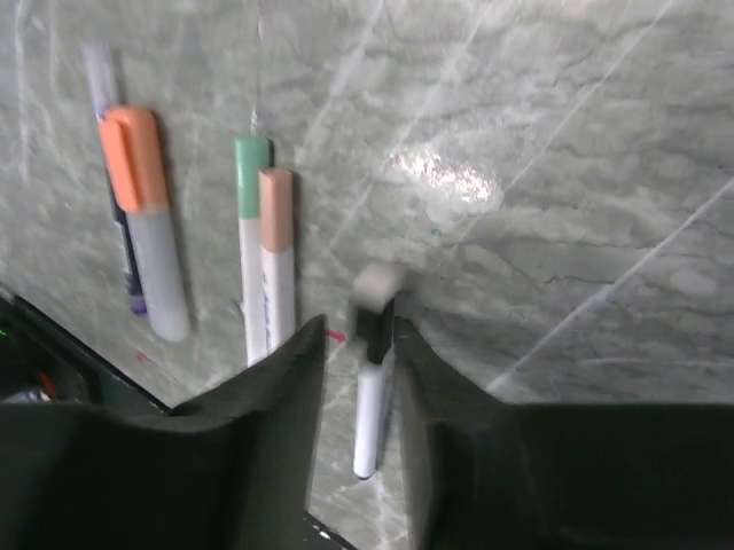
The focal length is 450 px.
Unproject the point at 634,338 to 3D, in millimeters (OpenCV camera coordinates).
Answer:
(74, 19, 128)

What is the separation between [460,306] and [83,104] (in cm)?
21.4

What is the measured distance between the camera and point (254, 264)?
0.614 ft

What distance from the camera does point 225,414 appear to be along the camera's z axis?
0.07m

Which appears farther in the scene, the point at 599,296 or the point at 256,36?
the point at 256,36

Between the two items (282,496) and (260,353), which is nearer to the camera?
(282,496)

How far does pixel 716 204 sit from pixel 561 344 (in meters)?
0.06

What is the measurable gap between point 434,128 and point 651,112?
0.187 feet

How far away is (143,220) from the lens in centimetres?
21.1

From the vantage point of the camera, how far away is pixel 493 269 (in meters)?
0.14

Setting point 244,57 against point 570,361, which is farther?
point 244,57

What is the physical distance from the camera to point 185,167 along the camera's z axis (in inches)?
7.98

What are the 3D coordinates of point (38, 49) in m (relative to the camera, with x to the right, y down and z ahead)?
(-0.172, -0.114, 0.228)

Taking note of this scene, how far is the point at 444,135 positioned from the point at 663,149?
57 millimetres

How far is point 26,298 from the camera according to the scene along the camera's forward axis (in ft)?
1.19

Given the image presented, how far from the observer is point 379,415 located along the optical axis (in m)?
0.18

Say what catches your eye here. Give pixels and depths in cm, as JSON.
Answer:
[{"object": "black cap", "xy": [373, 330], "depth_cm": 15.3}, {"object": "orange-capped grey pen", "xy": [143, 218], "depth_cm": 21.0}, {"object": "thin dark pen", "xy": [115, 206], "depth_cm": 22.6}]

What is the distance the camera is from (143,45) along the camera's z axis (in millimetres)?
188
